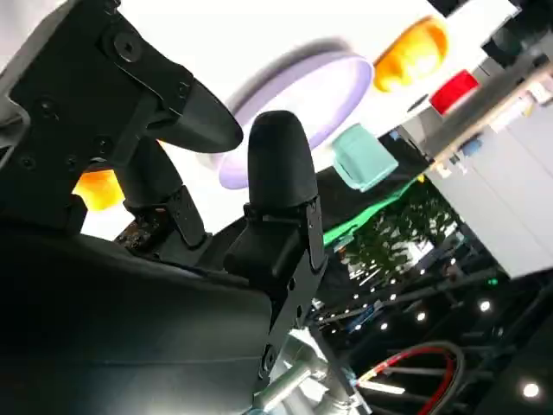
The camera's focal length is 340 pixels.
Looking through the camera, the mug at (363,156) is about 56.4cm away.
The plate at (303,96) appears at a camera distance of 34.6cm.
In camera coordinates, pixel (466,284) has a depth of 413.8cm.
